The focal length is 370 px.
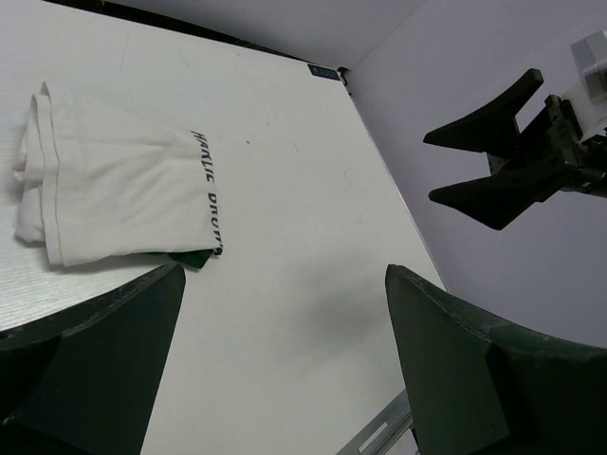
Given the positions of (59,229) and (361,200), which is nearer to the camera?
(59,229)

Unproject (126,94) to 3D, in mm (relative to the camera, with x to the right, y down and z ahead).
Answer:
(-236, -190, 514)

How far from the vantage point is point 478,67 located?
30.51 inches

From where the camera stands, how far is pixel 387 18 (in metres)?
0.840

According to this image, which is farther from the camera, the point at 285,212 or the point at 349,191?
the point at 349,191

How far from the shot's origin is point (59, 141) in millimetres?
377

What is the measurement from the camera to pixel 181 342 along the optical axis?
0.425m

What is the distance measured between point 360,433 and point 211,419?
0.237 m

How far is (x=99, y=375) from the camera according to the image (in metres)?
0.089

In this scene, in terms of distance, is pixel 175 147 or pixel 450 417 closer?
pixel 450 417

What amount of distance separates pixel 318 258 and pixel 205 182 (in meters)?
0.227

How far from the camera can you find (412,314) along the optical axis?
4.58 inches

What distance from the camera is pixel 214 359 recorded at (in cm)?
44.1

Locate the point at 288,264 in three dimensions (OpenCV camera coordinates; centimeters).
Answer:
(-1.2, 5.2, 57.4)

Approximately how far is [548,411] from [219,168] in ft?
1.792

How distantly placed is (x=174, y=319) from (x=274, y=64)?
73.3 cm

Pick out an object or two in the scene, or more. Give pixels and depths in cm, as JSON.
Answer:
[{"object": "folded t-shirt", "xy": [114, 181], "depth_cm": 40.9}, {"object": "desk", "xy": [312, 172], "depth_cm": 70.5}]

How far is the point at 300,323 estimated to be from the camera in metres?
0.542
